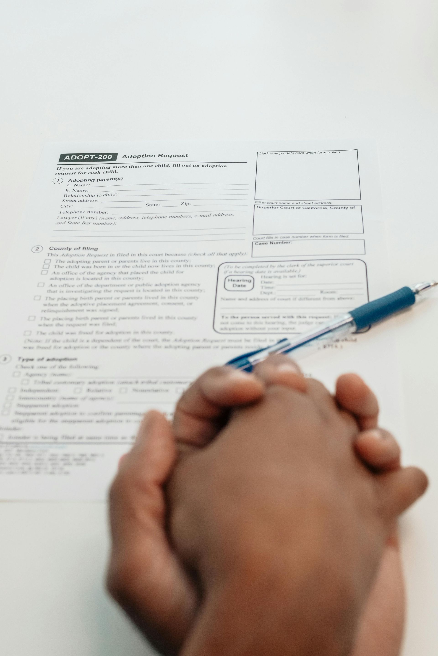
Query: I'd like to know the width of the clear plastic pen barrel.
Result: 1.1 cm.
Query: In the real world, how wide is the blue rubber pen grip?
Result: 1.1 cm.
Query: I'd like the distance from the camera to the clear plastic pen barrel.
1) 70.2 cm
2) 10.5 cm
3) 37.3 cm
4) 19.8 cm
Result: 3
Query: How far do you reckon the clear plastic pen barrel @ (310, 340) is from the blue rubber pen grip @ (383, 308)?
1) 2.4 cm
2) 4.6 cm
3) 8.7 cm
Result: 2
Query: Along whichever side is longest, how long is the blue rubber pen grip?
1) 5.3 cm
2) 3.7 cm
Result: 2
